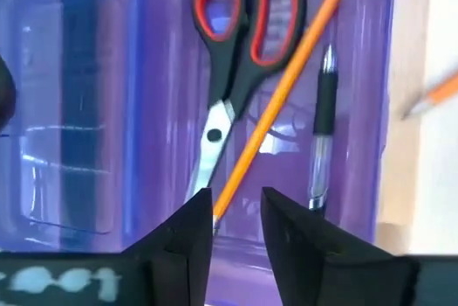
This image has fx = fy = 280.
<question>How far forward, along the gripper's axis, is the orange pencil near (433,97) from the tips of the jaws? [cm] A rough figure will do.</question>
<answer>About 6 cm.</answer>
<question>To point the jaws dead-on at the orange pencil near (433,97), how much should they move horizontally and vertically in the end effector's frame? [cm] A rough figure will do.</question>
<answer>Move the gripper 11 cm right and 3 cm up.</answer>
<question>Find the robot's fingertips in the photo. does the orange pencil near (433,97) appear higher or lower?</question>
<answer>The orange pencil near (433,97) is higher in the photo.</answer>
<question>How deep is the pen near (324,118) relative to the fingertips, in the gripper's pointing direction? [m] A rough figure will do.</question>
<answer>Around 0.06 m to go.</answer>
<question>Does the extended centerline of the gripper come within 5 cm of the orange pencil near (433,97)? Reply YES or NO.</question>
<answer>NO</answer>
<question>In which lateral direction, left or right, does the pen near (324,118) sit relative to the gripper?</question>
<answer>Should be right.</answer>
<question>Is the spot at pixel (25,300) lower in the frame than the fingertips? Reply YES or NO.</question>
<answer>YES.</answer>
